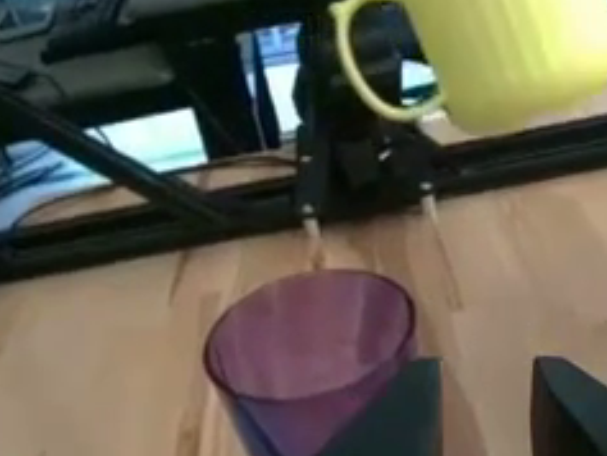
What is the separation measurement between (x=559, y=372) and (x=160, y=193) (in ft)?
2.231

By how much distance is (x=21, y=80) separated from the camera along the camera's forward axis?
3.608ft

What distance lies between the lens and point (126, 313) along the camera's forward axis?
2.291ft

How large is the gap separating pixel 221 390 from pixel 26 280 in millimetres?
504

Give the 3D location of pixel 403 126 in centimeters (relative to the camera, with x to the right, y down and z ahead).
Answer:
(9.5, -9.3, 76.6)

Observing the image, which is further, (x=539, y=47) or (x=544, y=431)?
(x=539, y=47)

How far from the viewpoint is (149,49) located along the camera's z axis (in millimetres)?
1132

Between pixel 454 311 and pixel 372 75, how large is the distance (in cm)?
22.5

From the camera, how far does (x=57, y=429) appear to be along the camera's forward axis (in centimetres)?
58.6

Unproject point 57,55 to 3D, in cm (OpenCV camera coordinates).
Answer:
(-32.2, -23.1, 117.0)

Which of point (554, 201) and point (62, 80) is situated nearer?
point (554, 201)

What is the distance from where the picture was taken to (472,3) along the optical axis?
34.2 centimetres

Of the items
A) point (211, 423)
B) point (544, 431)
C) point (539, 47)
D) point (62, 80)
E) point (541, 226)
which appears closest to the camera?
point (544, 431)

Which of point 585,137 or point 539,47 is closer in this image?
point 539,47

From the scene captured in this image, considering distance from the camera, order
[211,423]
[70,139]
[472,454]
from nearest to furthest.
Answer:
[472,454], [211,423], [70,139]

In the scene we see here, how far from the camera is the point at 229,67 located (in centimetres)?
106.7

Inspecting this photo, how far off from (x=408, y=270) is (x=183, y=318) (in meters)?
0.182

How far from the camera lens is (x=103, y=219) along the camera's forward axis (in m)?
0.818

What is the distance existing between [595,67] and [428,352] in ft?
0.914

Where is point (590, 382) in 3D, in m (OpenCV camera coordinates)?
(0.033, 0.018, 0.091)

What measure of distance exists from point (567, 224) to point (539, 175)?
0.292 feet

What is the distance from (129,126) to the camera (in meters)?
1.081

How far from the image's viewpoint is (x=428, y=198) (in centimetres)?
73.3
